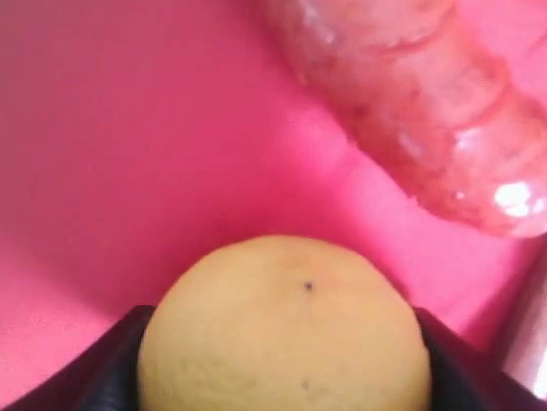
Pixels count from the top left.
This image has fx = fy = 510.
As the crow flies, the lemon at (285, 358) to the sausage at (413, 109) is 4.5 centimetres.
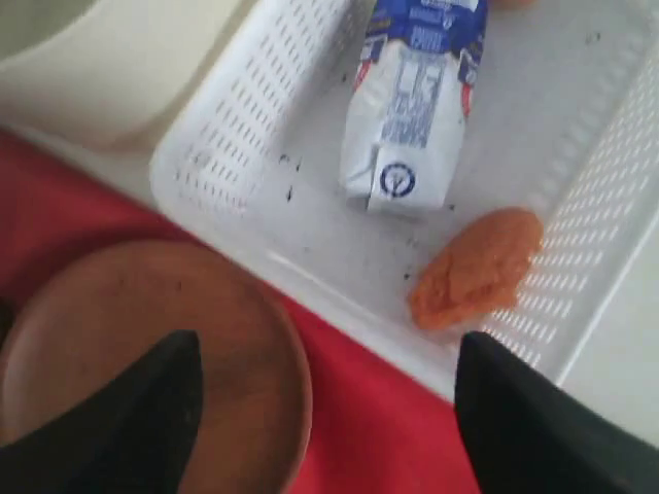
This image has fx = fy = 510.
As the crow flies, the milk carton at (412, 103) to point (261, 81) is 6.0 centimetres.
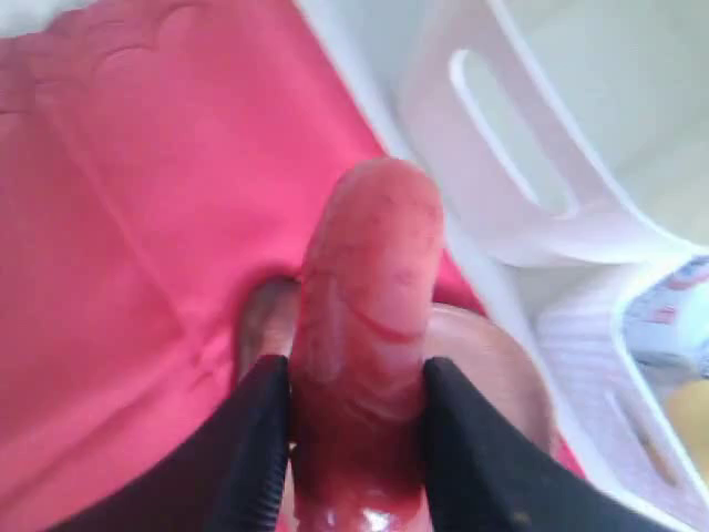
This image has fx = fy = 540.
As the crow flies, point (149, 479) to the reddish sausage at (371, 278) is 4.8 centimetres.
